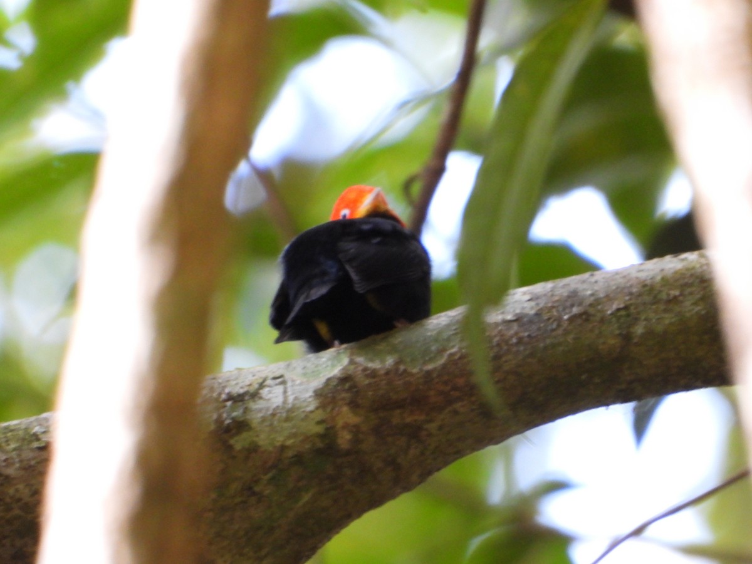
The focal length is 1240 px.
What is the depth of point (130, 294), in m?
0.254
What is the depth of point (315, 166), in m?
0.577
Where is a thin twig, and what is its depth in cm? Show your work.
Location: (274, 202)
Opposite edges: (249, 157), (291, 239)
Span in pixels = √((291 - 249)² + (239 - 157)²) = 92 px
True span ≈ 4.0 cm
Depth = focal length × true span / span in pixels = 1240 × 4.0 / 92 = 53.9 cm
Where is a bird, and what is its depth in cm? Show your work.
Location: (352, 276)
Opposite edges: (275, 342), (406, 228)
Span in pixels = √((406 - 275)² + (342 - 228)²) = 174 px
True span ≈ 6.3 cm
Depth = focal length × true span / span in pixels = 1240 × 6.3 / 174 = 44.9 cm
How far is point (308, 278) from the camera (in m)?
0.445
